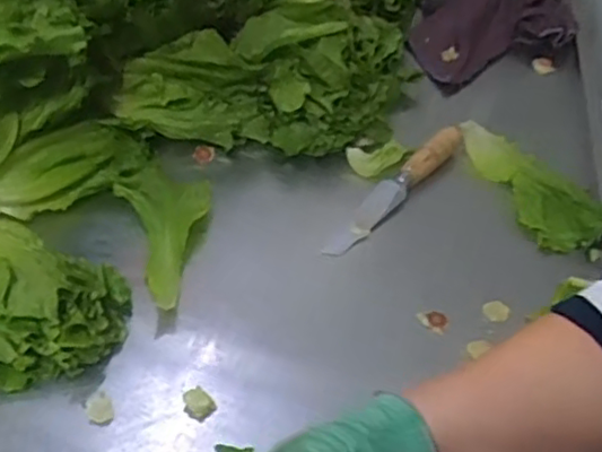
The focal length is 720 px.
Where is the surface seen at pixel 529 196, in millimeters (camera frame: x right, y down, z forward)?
(229, -30, 731)

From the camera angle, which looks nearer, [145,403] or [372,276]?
[145,403]

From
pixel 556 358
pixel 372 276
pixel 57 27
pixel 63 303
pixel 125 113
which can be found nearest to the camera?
pixel 556 358

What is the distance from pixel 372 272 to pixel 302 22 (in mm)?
310

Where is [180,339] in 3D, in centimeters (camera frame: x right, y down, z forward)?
(-10.1, 9.5, 59.8)

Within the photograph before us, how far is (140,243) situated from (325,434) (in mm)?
360

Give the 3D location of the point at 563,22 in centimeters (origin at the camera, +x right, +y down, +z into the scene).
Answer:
(34.3, -26.7, 95.4)

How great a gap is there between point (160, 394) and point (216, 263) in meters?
0.149

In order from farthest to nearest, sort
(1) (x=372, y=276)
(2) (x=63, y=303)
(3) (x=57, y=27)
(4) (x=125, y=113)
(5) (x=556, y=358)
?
(4) (x=125, y=113), (1) (x=372, y=276), (3) (x=57, y=27), (2) (x=63, y=303), (5) (x=556, y=358)

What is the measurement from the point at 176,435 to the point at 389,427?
0.216 m

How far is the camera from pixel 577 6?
992 mm

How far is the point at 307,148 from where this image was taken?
0.753 metres

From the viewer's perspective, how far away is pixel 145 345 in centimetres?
59.0

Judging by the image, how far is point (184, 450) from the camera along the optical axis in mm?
517

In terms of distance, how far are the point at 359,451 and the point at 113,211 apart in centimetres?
41.1

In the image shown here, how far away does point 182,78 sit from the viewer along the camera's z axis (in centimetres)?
73.9

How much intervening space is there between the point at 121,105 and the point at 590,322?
1.677ft

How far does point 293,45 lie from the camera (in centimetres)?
75.8

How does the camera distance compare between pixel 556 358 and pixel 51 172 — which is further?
pixel 51 172

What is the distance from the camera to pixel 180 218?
66.0 cm

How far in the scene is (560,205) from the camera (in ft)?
2.356

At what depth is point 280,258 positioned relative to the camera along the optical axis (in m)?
0.664

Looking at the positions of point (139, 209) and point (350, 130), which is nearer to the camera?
point (139, 209)
